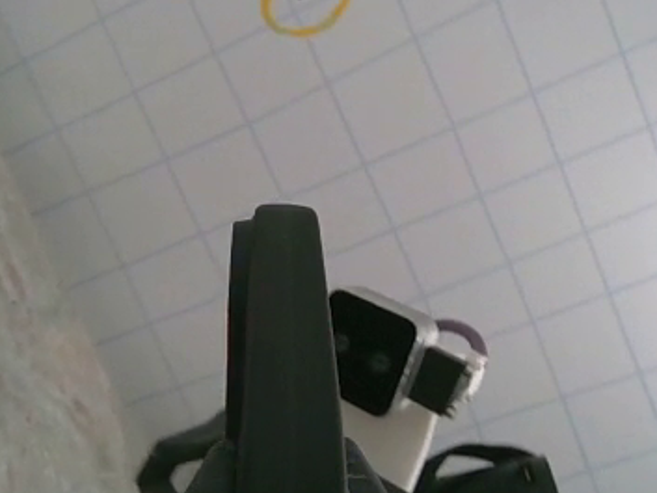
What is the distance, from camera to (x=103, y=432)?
0.614 m

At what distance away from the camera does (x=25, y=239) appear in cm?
60.5

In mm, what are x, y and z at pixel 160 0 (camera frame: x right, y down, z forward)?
(-152, -222, 644)

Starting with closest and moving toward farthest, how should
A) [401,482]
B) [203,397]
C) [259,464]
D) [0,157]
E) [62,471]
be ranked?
[259,464]
[401,482]
[62,471]
[0,157]
[203,397]

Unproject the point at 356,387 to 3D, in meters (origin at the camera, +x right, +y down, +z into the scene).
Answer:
(0.010, 0.054, 0.284)

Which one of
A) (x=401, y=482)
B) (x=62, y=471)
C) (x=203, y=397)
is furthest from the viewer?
(x=203, y=397)

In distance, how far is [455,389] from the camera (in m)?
0.286

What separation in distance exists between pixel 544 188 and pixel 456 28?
0.160 metres

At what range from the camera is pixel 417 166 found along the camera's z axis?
66.1 centimetres

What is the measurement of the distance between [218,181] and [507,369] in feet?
1.057

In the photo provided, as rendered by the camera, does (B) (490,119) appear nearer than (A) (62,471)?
No

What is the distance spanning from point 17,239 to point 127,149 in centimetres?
13.9

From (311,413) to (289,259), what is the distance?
27 millimetres

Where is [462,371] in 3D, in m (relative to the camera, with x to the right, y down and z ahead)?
(0.051, 0.048, 0.286)

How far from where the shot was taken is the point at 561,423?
70.7cm

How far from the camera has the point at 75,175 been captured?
2.262 ft

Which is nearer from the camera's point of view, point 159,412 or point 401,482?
point 401,482

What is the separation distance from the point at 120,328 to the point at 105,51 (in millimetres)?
271

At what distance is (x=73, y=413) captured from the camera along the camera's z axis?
583 mm

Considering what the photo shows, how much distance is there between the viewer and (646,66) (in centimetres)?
62.5

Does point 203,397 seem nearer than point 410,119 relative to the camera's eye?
No

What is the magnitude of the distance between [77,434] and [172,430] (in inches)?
7.05

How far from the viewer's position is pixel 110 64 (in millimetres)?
662
